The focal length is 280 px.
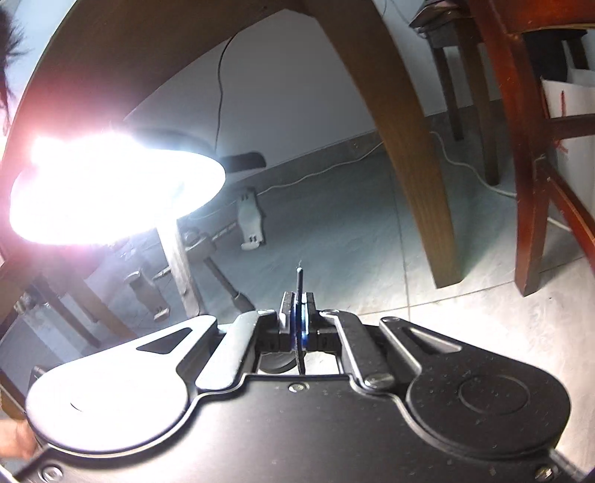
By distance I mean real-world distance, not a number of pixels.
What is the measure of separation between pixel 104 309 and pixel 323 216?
2.208 ft

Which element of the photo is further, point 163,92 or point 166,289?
point 163,92

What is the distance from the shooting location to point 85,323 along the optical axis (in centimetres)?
101.0

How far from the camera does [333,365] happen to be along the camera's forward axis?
1.338 feet

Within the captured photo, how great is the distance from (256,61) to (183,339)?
1121 millimetres

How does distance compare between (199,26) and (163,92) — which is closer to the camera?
(199,26)

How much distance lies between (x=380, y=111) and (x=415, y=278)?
12.12 inches

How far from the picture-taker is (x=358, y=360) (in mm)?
67

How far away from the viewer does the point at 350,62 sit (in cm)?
27.4

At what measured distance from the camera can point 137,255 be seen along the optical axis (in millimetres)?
1467

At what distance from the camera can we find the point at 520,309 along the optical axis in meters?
0.31

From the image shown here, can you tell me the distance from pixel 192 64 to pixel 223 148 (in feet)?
1.40

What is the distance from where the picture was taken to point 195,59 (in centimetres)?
93.1

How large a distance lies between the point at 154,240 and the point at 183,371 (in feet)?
5.37

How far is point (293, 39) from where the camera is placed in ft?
2.77

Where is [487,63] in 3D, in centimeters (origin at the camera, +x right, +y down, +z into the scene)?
(70.9, -66.0, 71.0)

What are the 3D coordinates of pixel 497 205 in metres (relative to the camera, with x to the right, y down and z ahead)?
(0.442, -0.073, 0.507)

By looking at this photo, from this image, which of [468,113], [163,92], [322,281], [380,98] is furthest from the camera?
[163,92]

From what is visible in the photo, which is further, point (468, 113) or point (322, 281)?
point (468, 113)

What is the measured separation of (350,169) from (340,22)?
77.9 centimetres

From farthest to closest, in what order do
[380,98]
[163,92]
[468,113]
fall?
[163,92] > [468,113] > [380,98]

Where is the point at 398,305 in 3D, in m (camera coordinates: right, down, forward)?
(0.168, 0.114, 0.446)

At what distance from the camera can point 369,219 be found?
2.300ft
